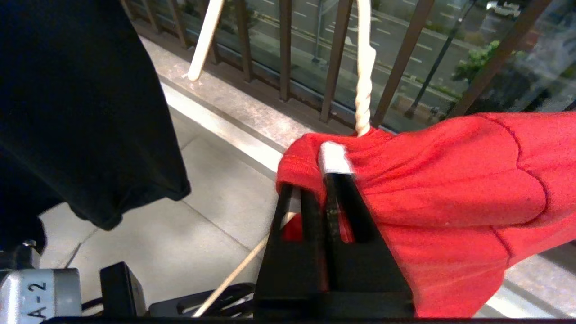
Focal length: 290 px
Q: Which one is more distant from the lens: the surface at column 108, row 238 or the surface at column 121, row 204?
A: The surface at column 108, row 238.
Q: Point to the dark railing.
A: column 335, row 59
